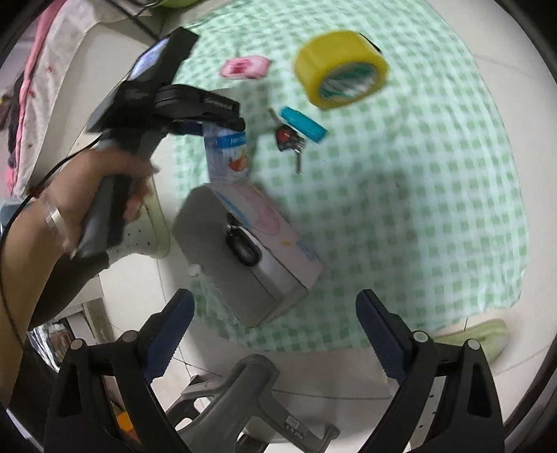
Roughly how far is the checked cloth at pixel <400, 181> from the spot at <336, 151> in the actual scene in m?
0.099

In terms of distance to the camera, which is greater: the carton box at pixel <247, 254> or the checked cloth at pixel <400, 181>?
carton box

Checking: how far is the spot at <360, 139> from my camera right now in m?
0.259

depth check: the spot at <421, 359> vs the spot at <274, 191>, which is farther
spot at <274, 191>

